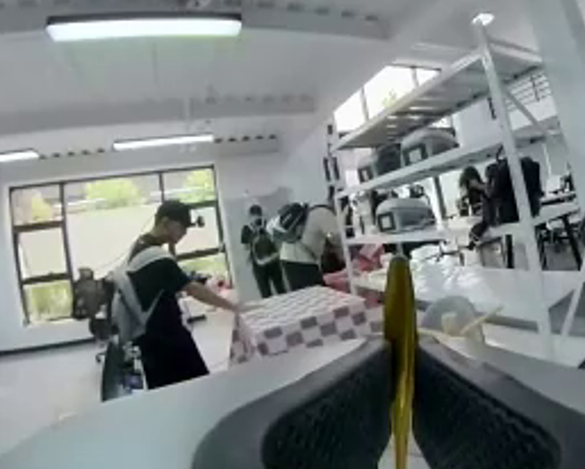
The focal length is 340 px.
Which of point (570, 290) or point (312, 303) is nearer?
point (570, 290)

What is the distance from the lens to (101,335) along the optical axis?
13.598ft

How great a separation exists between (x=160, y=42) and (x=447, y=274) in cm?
305.5

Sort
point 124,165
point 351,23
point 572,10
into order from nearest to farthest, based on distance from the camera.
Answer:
point 572,10 → point 351,23 → point 124,165

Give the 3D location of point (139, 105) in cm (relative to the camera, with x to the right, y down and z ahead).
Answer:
(-184.3, -141.7, 389.6)

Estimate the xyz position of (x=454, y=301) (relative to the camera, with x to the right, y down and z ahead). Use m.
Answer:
(0.648, 0.300, 1.321)

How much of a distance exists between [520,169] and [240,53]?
2.800 m

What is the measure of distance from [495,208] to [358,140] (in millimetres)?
1622

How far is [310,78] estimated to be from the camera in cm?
382.7

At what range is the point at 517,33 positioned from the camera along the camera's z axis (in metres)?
5.689

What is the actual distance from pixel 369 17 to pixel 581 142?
7.086 feet

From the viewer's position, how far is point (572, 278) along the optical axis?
1.499 metres

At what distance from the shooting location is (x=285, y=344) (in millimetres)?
1731

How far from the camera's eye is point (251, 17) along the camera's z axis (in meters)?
2.328

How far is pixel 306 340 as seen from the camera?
1.762m

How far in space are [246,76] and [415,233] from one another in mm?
2635

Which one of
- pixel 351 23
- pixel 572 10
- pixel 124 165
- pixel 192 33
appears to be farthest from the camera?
pixel 124 165

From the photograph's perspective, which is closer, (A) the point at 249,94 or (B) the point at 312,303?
(B) the point at 312,303

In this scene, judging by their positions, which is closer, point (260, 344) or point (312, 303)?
point (260, 344)

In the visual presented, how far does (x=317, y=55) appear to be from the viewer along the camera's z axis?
326.5cm

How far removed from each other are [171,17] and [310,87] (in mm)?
2551

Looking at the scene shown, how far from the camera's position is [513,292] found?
5.519 ft

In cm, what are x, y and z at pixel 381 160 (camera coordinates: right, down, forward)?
(68.0, -57.5, 258.2)
